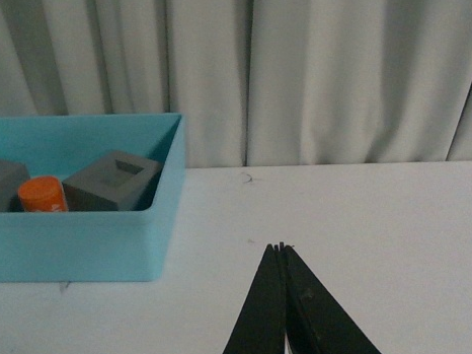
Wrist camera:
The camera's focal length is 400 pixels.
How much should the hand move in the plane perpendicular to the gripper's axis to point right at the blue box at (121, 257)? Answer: 12.2 cm left / 22.2 cm down
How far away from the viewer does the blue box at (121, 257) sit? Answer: 41.5 cm
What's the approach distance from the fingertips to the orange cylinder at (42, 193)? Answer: 29.9 cm
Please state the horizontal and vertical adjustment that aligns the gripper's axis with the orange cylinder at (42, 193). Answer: 22.2 cm left / 18.7 cm down
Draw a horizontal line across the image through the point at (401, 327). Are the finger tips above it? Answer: yes
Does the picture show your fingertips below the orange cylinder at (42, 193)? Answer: yes
